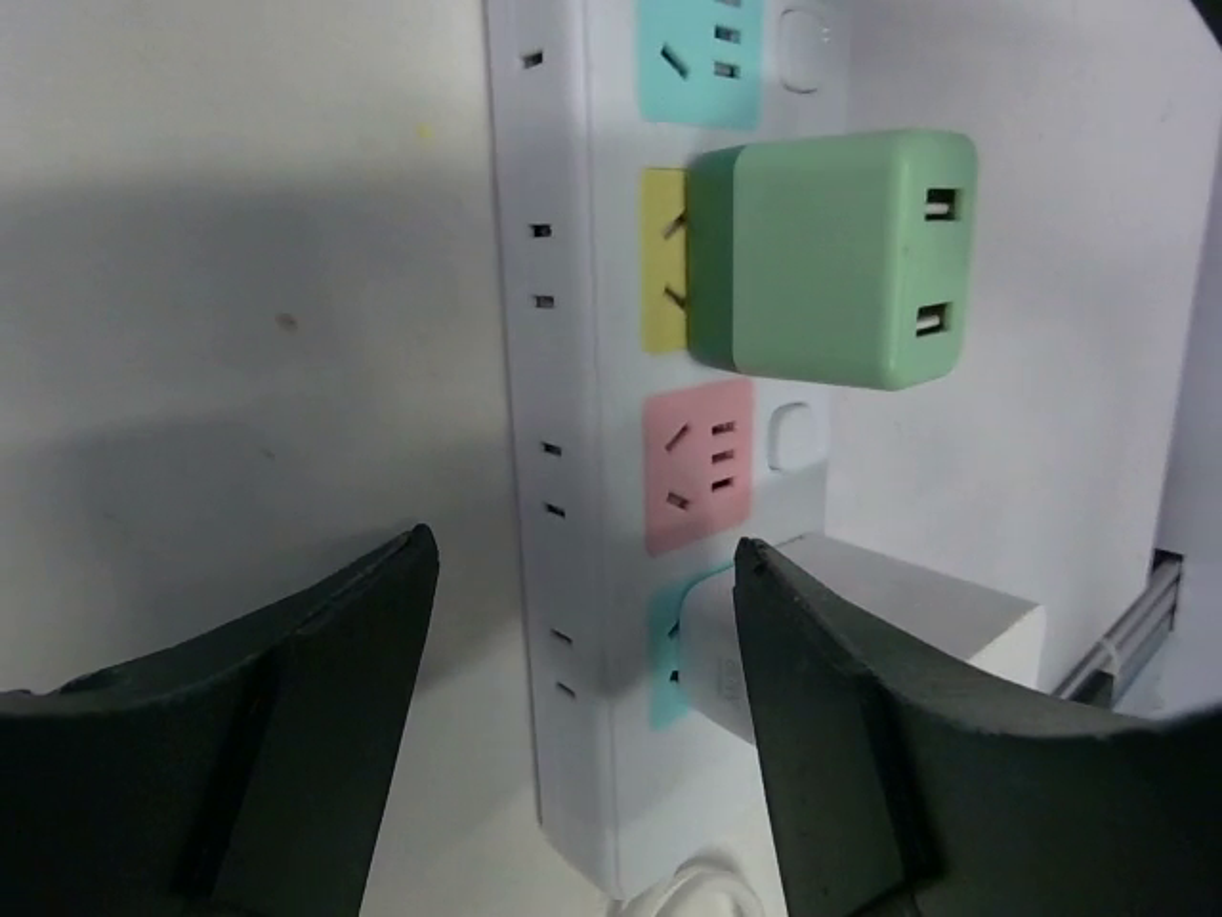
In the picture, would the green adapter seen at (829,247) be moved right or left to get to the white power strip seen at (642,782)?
Left
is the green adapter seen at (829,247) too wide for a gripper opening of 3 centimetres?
Yep
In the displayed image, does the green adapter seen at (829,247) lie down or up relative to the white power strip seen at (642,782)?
Up
